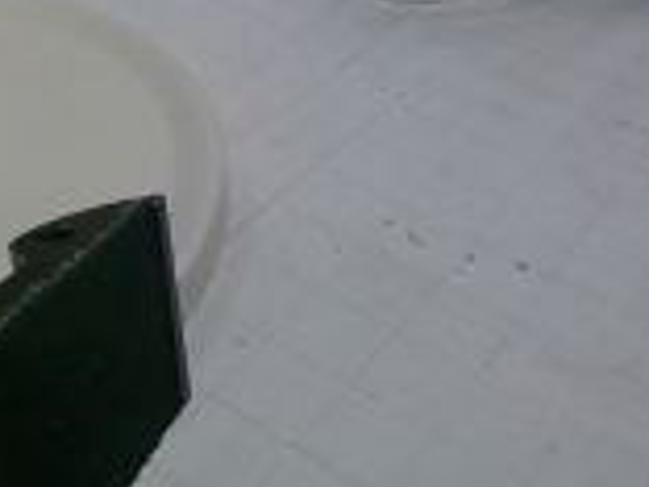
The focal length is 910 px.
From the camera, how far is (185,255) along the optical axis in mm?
232

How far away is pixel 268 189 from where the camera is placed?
0.265 meters

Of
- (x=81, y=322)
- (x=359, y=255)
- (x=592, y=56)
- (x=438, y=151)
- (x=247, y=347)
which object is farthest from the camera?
(x=592, y=56)

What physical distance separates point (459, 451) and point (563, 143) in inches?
4.79

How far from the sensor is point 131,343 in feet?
0.292

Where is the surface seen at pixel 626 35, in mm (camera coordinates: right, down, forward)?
(117, -81, 334)

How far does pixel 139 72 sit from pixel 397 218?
0.094 m

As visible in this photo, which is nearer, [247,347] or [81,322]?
[81,322]

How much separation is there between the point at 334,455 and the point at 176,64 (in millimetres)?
146

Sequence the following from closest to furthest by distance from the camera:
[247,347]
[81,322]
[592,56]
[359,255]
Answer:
[81,322], [247,347], [359,255], [592,56]

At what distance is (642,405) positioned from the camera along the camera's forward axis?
0.683 ft

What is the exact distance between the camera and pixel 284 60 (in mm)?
314

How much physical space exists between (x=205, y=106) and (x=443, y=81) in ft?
0.265

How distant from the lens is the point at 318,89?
302mm

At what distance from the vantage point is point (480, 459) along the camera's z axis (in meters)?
0.199

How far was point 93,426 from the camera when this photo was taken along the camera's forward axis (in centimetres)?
8.3

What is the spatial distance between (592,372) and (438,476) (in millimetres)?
48

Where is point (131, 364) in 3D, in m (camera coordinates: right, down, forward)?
(-0.017, 0.011, 0.089)

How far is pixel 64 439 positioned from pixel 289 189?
0.189 m

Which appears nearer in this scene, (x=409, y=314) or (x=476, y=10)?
(x=409, y=314)

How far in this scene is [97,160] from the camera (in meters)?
0.258

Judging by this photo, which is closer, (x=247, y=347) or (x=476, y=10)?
(x=247, y=347)

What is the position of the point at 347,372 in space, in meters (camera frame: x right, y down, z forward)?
(0.006, 0.030, 0.217)
